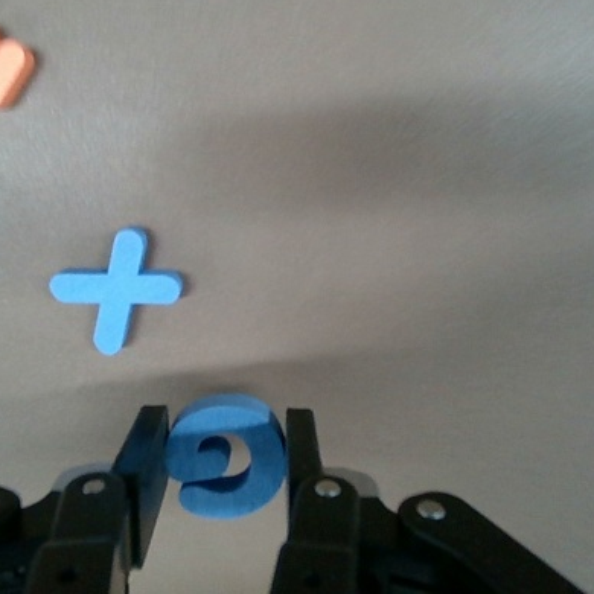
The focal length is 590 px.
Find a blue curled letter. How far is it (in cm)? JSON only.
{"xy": [198, 448], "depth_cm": 15.7}
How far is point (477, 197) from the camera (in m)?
0.17
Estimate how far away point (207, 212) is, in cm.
17.5
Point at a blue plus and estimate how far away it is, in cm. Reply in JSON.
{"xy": [116, 288], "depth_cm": 17.0}
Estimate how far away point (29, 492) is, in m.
0.19
